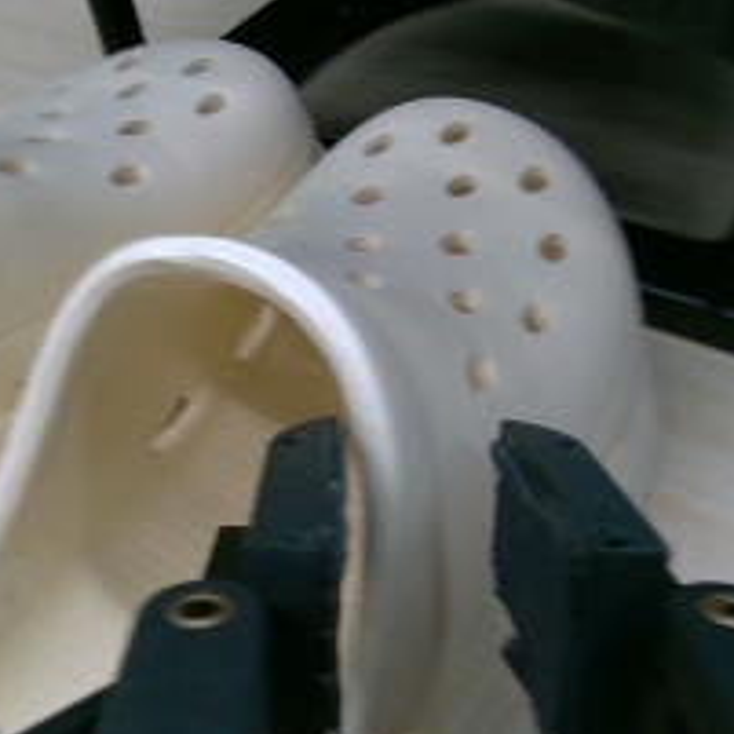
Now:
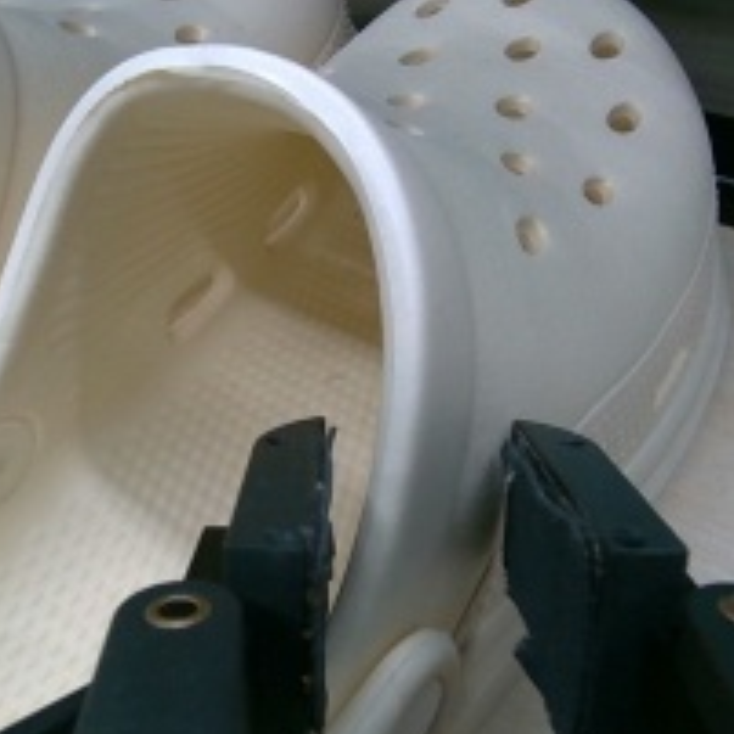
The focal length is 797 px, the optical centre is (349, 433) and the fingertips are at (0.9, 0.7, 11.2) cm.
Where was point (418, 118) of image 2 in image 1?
[375, 265]
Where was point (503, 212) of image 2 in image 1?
[455, 355]
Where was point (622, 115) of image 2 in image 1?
[552, 245]
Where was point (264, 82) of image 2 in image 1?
[244, 271]
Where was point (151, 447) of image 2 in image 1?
[144, 562]
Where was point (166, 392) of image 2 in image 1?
[154, 509]
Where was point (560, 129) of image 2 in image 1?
[499, 262]
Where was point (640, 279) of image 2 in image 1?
[573, 405]
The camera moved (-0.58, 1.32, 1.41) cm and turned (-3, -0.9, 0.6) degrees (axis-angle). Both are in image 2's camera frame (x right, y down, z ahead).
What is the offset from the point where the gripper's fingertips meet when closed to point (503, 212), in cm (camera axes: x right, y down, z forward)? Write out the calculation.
In image 1: (455, 355)
Lens distortion: small
Without the rotation = (455, 355) rotated by (3, 0.9, -0.6) degrees = (467, 311)
Shift in y = 311 - 212 = 99 px
Pixels from centre = 311 - 433 = -122 px
Depth = (focal length · move down - pixels from centre · move ahead) / shift = (797 · 1.32 - (-122) · 1.41) / 99 = (1052.04 - (-172.02)) / 99 = 1224.06 / 99 = 12.4 cm
Right of the camera = (x - centre x) · depth / focal length = (503 - 349) · 12.4 / 797 = 2.4 cm
Down from the camera = (y - centre y) · depth / focal length = (212 - 433) · 12.4 / 797 = -3.4 cm
Offset = (right, down, depth) - fingertips = (2.4, -3.4, 12.4) - (0.9, 0.7, 11.2) = (1.5, -4.1, 1.2) cm
Would closing now pinch that exact spot? no
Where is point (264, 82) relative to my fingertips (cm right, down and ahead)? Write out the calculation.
In image 1: (244, 271)
Lens distortion: small
Without the rotation = (244, 271) rotated by (3, 0.9, -0.6) degrees = (254, 228)
Shift in y = 228 - 82 = 146 px
Pixels from centre = 228 - 433 = -205 px
Depth = (focal length · move down - pixels from centre · move ahead) / shift = (797 · 1.32 - (-205) · 1.41) / 146 = (1052.04 - (-289.05)) / 146 = 1341.09 / 146 = 9.2 cm
Right of the camera = (x - centre x) · depth / focal length = (264 - 349) · 9.2 / 797 = -1.0 cm
Down from the camera = (y - centre y) · depth / focal length = (82 - 433) · 9.2 / 797 = -4.1 cm
Offset = (right, down, depth) - fingertips = (-1.0, -4.1, 9.2) - (0.9, 0.7, 11.2) = (-1.9, -4.8, -2.0) cm
Would closing now pinch that exact spot? no
